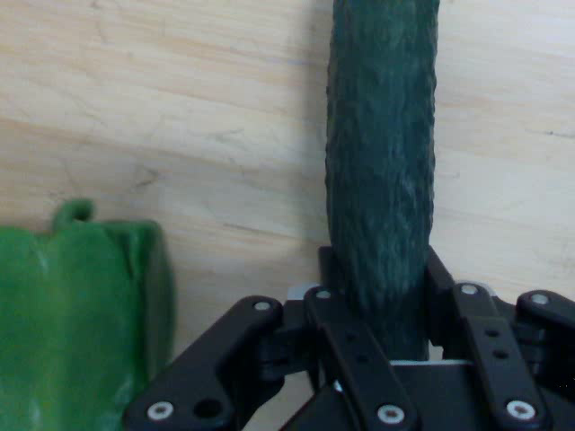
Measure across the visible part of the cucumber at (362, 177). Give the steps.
Real size ≈ 3.3 cm
Edges: (325, 176), (433, 180)
Size in the image = √((433 - 325)² + (180 - 176)²) = 108 px
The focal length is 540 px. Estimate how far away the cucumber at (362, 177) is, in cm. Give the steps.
Distance from the camera = focal length × real size / size in the image = 540 × 3.3 / 108 = 16.5 cm
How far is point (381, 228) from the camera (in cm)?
16.0
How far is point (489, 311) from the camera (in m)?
0.135
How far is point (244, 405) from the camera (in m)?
0.132
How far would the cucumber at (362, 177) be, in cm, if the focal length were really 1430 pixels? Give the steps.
Distance from the camera = focal length × real size / size in the image = 1430 × 3.3 / 108 = 43.7 cm
